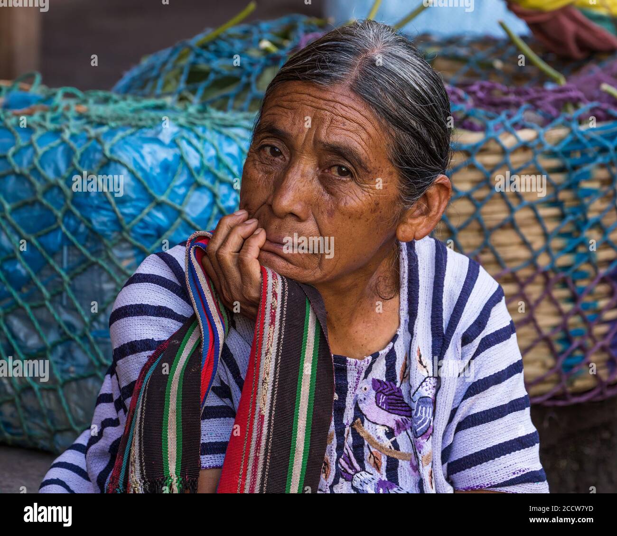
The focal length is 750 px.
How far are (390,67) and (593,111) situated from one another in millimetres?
1710

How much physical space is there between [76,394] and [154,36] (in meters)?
6.25

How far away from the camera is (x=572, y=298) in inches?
114

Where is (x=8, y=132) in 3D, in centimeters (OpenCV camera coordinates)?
(-105, -48, 263)

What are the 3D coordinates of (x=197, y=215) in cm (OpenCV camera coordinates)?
(-38, -18, 258)

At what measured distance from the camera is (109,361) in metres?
2.53

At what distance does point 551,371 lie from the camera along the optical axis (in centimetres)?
290

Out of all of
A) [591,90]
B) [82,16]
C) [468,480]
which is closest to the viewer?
[468,480]

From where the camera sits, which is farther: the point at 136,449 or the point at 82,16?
the point at 82,16

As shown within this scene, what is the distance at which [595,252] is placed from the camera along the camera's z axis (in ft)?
9.43

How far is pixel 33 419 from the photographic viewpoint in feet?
8.73

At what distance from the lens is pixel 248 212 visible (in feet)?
5.51

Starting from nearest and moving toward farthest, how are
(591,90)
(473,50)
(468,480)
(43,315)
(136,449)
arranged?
(136,449)
(468,480)
(43,315)
(591,90)
(473,50)

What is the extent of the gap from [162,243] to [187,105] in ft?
2.98

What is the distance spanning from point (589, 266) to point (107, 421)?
1954 millimetres

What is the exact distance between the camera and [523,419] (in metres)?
1.79

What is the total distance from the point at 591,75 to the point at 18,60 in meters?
3.36

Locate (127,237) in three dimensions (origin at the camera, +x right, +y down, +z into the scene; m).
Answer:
(-0.60, -0.10, 2.49)

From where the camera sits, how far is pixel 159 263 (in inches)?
69.6

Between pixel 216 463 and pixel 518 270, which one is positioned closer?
pixel 216 463

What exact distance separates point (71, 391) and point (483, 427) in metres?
1.49

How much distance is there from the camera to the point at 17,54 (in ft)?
15.3

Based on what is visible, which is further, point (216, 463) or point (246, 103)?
point (246, 103)
